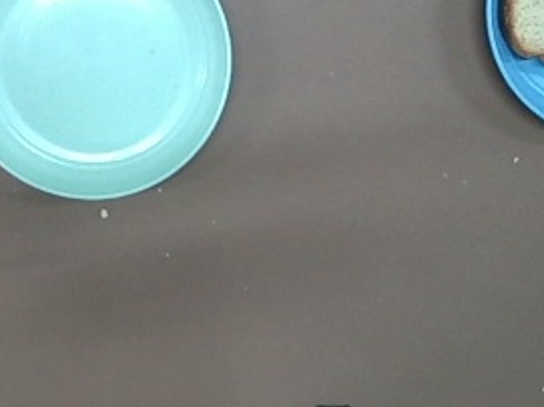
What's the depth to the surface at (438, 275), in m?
Approx. 0.636 m.
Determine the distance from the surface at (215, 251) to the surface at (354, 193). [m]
Approx. 0.113 m.
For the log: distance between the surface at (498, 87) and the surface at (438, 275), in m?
Approx. 0.150 m.
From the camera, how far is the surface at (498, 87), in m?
Approx. 0.604 m.
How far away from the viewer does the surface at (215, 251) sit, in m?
Approx. 0.602 m.
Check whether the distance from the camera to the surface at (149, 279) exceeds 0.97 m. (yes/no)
No.
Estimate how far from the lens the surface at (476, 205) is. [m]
Approx. 0.626 m.
